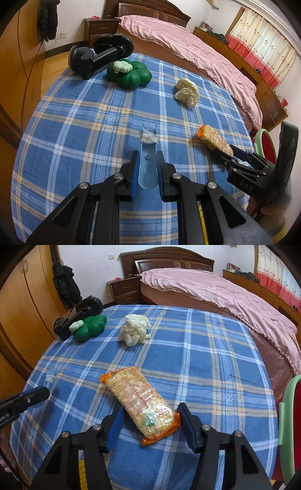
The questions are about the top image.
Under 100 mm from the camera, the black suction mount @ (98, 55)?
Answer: no
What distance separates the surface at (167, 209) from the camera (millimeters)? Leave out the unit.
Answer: 120
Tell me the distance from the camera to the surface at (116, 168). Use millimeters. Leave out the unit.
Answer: 135
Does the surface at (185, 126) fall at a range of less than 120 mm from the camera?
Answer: no
